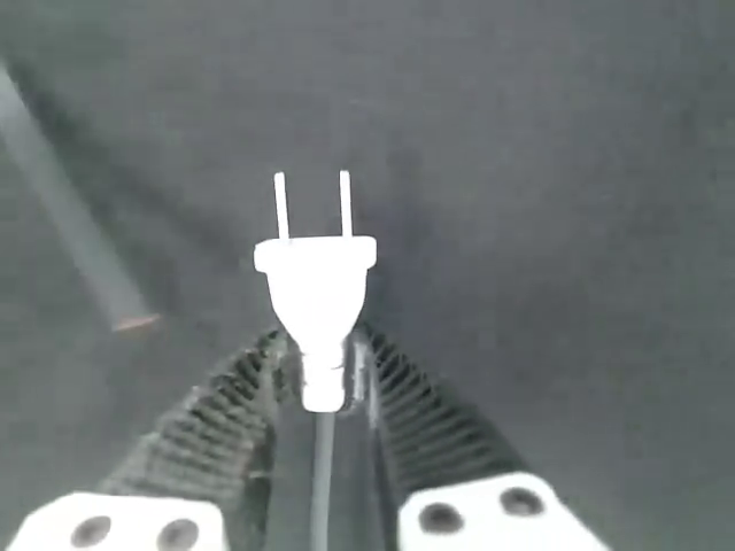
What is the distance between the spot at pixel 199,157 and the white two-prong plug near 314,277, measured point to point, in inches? Around 2 inches, point to point.
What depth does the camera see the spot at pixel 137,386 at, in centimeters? 14 centimeters from the camera.
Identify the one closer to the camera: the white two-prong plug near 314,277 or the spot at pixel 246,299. The white two-prong plug near 314,277 is in front.
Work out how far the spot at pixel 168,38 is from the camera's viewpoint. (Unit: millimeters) Somewhere near 122 millimeters.
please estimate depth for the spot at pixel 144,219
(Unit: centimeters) I'd estimate 13 centimeters.
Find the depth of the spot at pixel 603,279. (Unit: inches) Roughly 6 inches.
